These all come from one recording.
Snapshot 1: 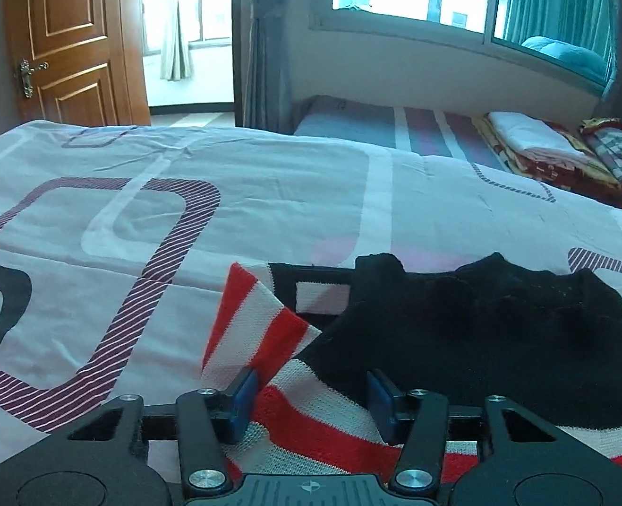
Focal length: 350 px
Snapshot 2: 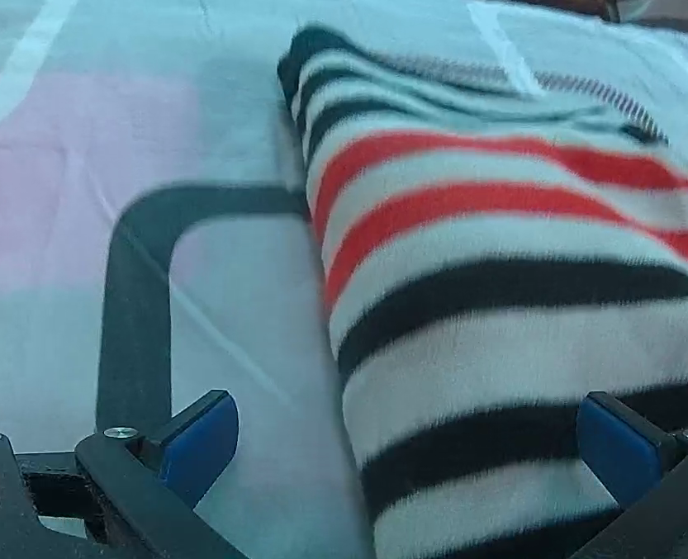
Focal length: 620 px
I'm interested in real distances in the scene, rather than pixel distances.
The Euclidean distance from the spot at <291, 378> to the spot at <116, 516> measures 0.12 meters.
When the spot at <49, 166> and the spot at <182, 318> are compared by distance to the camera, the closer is the spot at <182, 318>.
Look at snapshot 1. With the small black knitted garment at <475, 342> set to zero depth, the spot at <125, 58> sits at 1.53 meters.
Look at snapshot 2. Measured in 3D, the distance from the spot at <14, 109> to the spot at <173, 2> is 0.15 meters.
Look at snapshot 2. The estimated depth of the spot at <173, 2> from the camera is 0.37 meters.
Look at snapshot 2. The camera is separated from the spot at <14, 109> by 0.27 meters.
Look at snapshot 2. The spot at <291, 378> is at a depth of 0.20 meters.
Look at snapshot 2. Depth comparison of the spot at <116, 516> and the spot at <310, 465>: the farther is the spot at <310, 465>.
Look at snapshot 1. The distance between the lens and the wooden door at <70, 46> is 1.26 meters.
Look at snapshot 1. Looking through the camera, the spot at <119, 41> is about 1.60 meters away.
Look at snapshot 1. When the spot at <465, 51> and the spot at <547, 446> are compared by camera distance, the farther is the spot at <465, 51>.
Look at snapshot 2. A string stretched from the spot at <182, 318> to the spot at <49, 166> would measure 0.10 meters.
